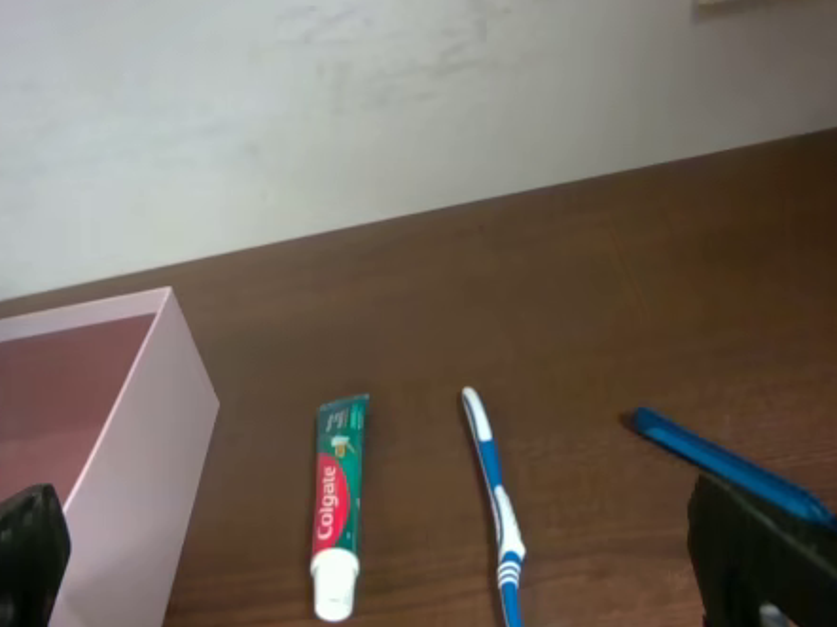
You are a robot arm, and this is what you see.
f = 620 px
[INFO] sideways alignment to the toothpaste tube (mm; positive means right): -12
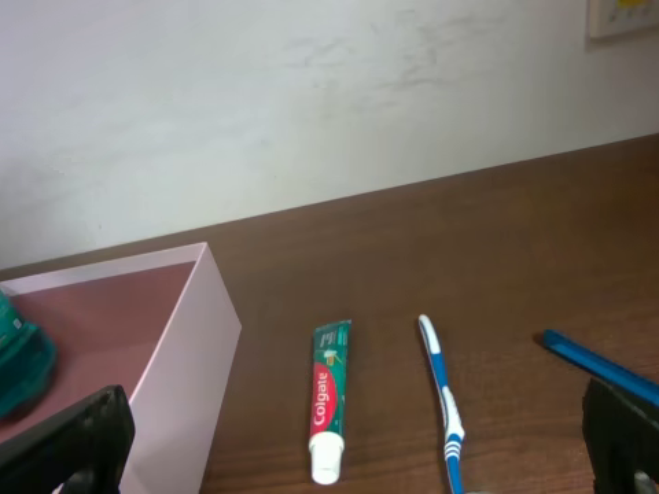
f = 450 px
[INFO] sideways alignment to the toothpaste tube (mm; positive means right): -12
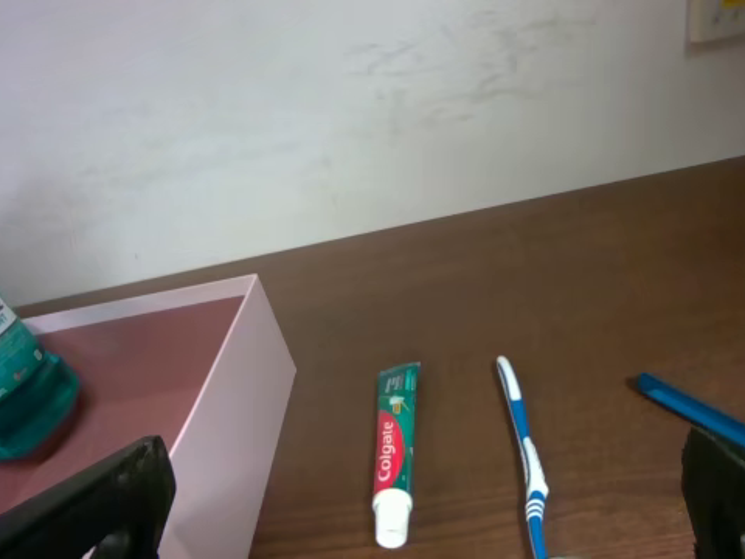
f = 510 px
[INFO] sideways alignment to the blue-white toothbrush (mm; use signs: + is right): 63
